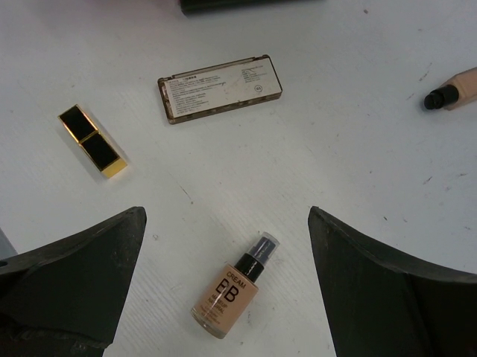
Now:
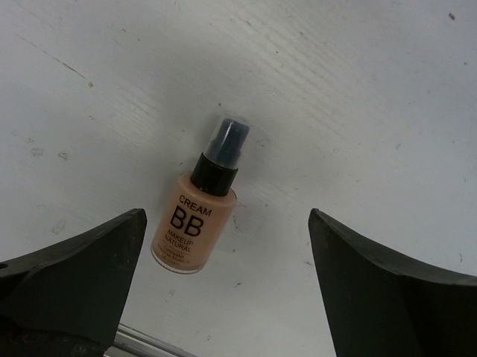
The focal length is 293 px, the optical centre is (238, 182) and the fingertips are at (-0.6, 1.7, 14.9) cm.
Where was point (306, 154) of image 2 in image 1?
[305, 276]
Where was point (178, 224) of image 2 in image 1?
[221, 290]
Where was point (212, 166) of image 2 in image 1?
[251, 259]
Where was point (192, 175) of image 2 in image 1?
[236, 264]
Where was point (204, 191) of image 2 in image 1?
[243, 273]
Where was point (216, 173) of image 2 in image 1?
[253, 263]
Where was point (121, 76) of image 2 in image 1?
[210, 203]
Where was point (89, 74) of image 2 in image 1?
[193, 197]
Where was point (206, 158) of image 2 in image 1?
[248, 254]
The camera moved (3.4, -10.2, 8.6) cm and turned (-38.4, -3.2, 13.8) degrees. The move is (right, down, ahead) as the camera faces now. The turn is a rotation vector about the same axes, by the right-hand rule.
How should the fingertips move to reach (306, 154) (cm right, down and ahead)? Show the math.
Match in image 1: (305, 276)
Lens distortion: small
Corrected for the turn = (305, 276) rotated by (38.4, 3.2, -13.8) degrees = (322, 51)
Disparity in y = 51 - 154 = -103 px
Pixels from centre = 51 - 182 = -131 px
Depth = (focal length × move down - pixels from centre × move ahead) / disparity = (293 × (-10.2) - (-131) × 8.6) / (-103) = (-2988.6 - (-1126.6)) / (-103) = -1862 / (-103) = 18.1 cm
Right of the camera = (x - centre x) × depth / focal length = (306 - 238) × 18.1 / 293 = 4.2 cm
Down from the camera = (y - centre y) × depth / focal length = (154 - 182) × 18.1 / 293 = -1.7 cm
Offset = (right, down, depth) - fingertips = (4.2, -1.7, 18.1) - (-0.6, 1.7, 14.9) = (4.8, -3.4, 3.2) cm
Between the fingers? no
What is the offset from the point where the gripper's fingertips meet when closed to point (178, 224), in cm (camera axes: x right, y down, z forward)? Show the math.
Match in image 1: (221, 290)
Lens distortion: small
Corrected for the turn = (221, 290) rotated by (38.4, 3.2, -13.8) degrees = (240, 87)
Disparity in y = 87 - 224 = -137 px
Pixels from centre = 87 - 182 = -95 px
Depth = (focal length × move down - pixels from centre × move ahead) / disparity = (293 × (-10.2) - (-95) × 8.6) / (-137) = (-2988.6 - (-817)) / (-137) = -2171.6 / (-137) = 15.9 cm
Right of the camera = (x - centre x) × depth / focal length = (178 - 238) × 15.9 / 293 = -3.3 cm
Down from the camera = (y - centre y) × depth / focal length = (224 - 182) × 15.9 / 293 = 2.3 cm
Offset = (right, down, depth) - fingertips = (-3.3, 2.3, 15.9) - (-0.6, 1.7, 14.9) = (-2.7, 0.6, 1.0) cm
Between the fingers? maybe
